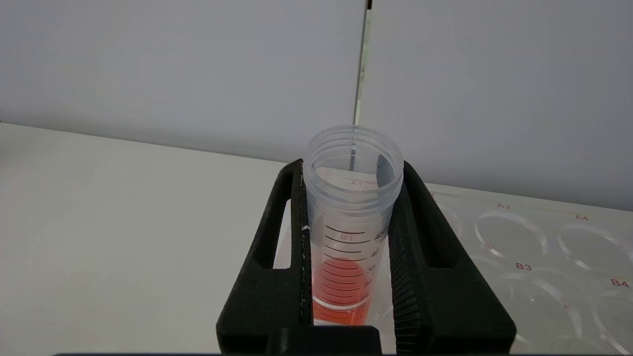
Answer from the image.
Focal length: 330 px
Q: Let me know the depth of the spot at pixel (172, 196). I need it in cm. Reply in plain English.
A: It's roughly 26.3 centimetres from the lens.
Q: From the camera's point of view, which is nearer: the spot at pixel (525, 37) or the spot at pixel (304, 119)? Reply in plain English.
A: The spot at pixel (525, 37), I think.
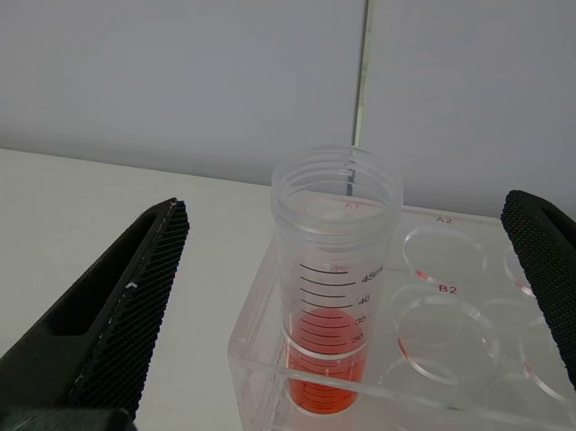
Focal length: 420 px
Q: Let me know the depth of the spot at pixel (38, 277). I need it in cm. Reply in plain English.
A: It's roughly 24.0 centimetres from the lens.
Q: From the camera's point of view, which is nearer: the spot at pixel (549, 408) or the spot at pixel (227, 243)? Reply in plain English.
A: The spot at pixel (549, 408), I think.
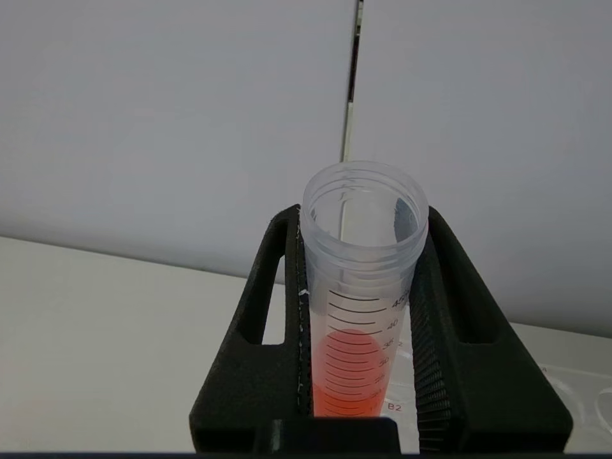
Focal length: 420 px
Q: Let me know the depth of the spot at pixel (231, 420). I need it in cm. Reply in plain English.
A: It's roughly 6.9 centimetres from the lens.
Q: From the camera's point of view, which is nearer: the spot at pixel (204, 200) or the spot at pixel (407, 46)? Reply in plain English.
A: The spot at pixel (407, 46), I think.
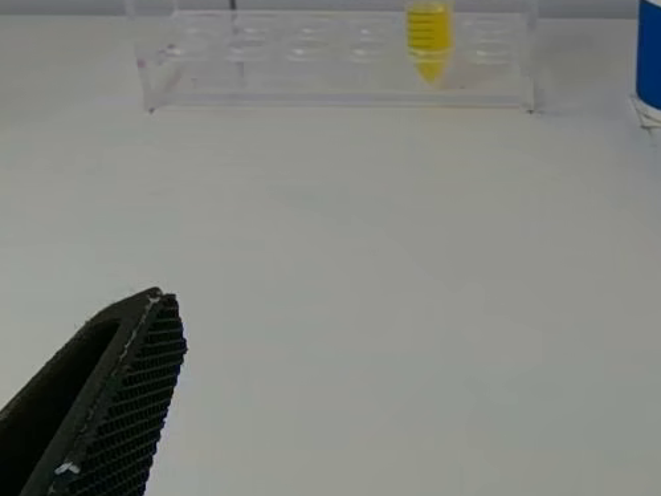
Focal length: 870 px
Q: Let me know the depth of the spot at pixel (29, 326). I need it in cm. Reply in plain English.
A: It's roughly 36.9 centimetres from the lens.
Q: From the camera's point of view, which is nearer: the spot at pixel (474, 44) or the spot at pixel (358, 310)? Reply in plain English.
A: The spot at pixel (358, 310), I think.
